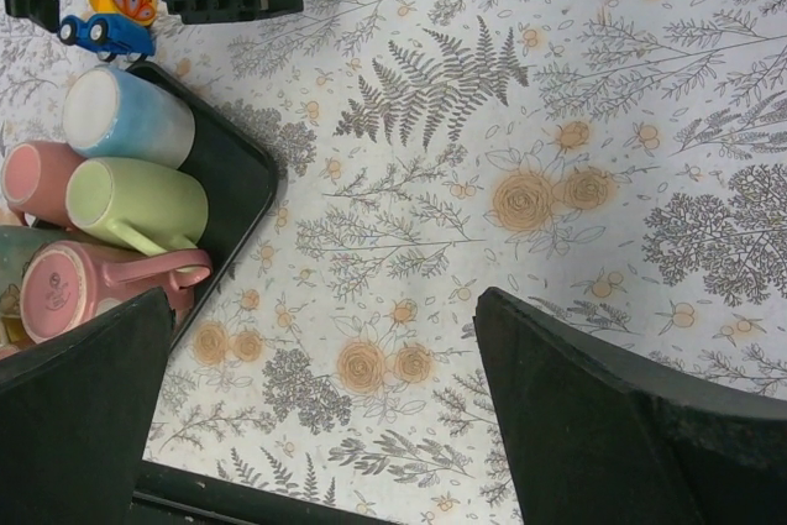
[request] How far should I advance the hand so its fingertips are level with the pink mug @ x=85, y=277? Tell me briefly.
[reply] About 5.8 inches.
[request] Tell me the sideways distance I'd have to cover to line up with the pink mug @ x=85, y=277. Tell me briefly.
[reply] Something like 7.0 inches to the left.
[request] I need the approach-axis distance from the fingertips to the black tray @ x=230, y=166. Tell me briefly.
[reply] 11.2 inches or so.
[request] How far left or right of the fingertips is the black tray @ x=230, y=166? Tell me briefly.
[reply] I'd say 3.4 inches to the left.
